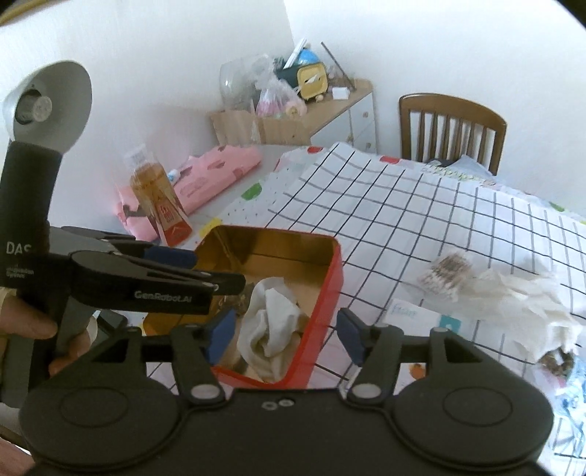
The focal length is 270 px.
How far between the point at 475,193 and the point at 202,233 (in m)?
0.507

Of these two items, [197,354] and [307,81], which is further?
[307,81]

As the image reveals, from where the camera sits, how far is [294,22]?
917 mm

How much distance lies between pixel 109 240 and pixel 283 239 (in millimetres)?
216

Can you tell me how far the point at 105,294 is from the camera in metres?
0.112

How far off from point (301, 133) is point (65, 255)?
0.653 m

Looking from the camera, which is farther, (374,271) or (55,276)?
(374,271)

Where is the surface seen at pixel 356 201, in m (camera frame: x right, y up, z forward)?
(0.115, 0.082, 0.452)

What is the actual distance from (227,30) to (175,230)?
0.774 meters

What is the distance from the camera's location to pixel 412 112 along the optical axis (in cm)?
93.8

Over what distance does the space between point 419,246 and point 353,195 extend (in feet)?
0.526

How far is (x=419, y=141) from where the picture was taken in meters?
1.002

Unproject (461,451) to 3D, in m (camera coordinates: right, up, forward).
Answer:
(0.032, -0.037, 0.032)

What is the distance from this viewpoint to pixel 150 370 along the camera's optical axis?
293 millimetres

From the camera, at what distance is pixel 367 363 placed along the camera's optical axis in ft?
0.227

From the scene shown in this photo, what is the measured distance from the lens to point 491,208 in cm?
37.1

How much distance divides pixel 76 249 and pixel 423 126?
118.5 centimetres

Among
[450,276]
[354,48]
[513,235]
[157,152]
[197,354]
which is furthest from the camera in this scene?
[354,48]

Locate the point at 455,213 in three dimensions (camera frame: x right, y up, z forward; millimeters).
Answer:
(271, 60, 384)

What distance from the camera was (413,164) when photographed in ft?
1.681

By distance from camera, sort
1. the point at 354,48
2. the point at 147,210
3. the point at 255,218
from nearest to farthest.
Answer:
the point at 147,210 → the point at 255,218 → the point at 354,48

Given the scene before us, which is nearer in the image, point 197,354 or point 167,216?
point 197,354

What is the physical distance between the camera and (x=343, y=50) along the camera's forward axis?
92.7 centimetres
